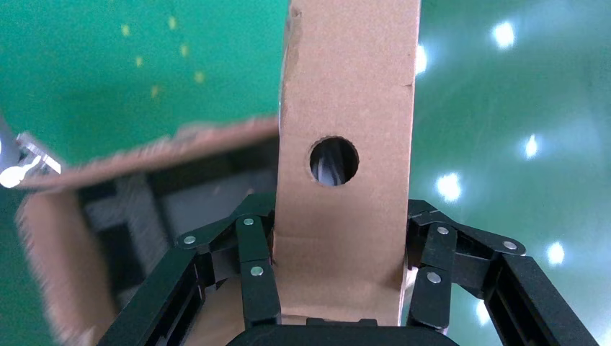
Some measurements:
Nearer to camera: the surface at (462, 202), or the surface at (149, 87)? surface at (149, 87)
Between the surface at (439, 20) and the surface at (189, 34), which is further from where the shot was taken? surface at (439, 20)
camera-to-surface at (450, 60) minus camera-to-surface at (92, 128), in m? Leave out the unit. 0.148
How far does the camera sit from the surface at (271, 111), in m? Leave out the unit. 0.573
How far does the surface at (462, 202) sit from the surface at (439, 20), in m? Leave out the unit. 0.383
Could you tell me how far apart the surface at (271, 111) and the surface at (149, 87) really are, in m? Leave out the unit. 0.208
